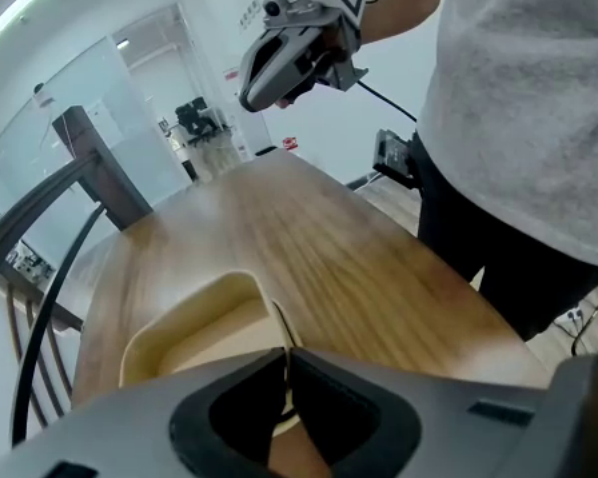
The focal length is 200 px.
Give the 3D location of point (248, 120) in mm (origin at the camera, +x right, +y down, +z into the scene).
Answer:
(-564, -1384, 2115)

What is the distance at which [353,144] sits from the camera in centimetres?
146.2

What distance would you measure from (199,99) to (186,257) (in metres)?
5.398

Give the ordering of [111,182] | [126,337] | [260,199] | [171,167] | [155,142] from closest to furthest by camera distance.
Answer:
[126,337], [260,199], [111,182], [155,142], [171,167]

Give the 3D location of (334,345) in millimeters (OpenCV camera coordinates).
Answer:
(36, 103, 181)

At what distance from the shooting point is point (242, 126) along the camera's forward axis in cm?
212.0

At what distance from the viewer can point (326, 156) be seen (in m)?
1.611

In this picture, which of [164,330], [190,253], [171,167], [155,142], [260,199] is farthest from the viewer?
[171,167]

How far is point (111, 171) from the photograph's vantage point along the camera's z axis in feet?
2.554

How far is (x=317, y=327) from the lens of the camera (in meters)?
0.197

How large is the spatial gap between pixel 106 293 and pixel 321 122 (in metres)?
1.617

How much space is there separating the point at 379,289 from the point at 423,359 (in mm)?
85

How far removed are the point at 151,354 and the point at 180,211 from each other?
1.311 ft

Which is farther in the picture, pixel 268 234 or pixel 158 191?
pixel 158 191

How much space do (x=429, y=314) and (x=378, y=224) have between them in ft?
0.463

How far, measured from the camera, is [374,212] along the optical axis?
30.0 centimetres

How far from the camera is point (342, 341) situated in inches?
7.16

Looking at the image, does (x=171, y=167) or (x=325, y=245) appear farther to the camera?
(x=171, y=167)

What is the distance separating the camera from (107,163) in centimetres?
75.0

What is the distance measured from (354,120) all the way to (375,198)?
59.5 cm

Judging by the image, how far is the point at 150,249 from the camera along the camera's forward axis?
38.5 cm

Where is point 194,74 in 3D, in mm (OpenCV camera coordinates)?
(-2362, -3899, 3592)

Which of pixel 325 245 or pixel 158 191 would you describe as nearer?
pixel 325 245
